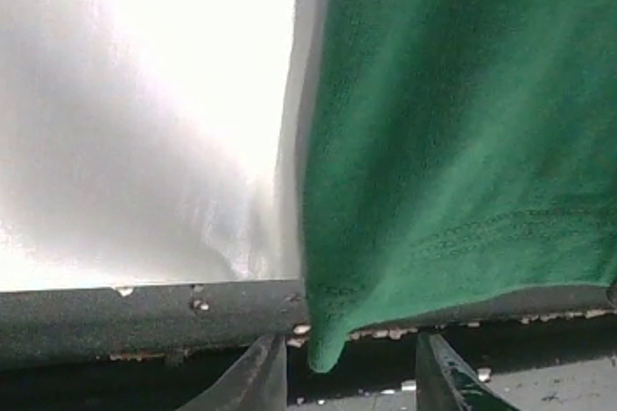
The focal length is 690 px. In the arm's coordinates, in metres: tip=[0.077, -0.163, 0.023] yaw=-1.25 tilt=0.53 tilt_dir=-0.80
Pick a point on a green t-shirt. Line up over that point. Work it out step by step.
Green t-shirt: pixel (526, 70)
Where the gripper would land: (332, 329)
Error right in the picture ≈ 0.048 m
Error up in the picture ≈ 0.049 m
Picture right, in the arm's axes = (cos(yaw), sin(yaw)) = (cos(-1.25), sin(-1.25)) = (0.315, -0.949)
Picture up, in the arm's axes = (-sin(yaw), cos(yaw)) = (0.949, 0.315)
Move = error right * picture right + error up * picture up = 0.048 * (0.315, -0.949) + 0.049 * (0.949, 0.315) = (0.062, -0.030) m
New position = tip + move = (0.077, -0.163) + (0.062, -0.030) = (0.139, -0.193) m
Distance to move = sqrt(0.062^2 + (-0.030)^2) = 0.069 m
Lined up before moving (within 0.02 m)? 0.069 >= 0.02, so no
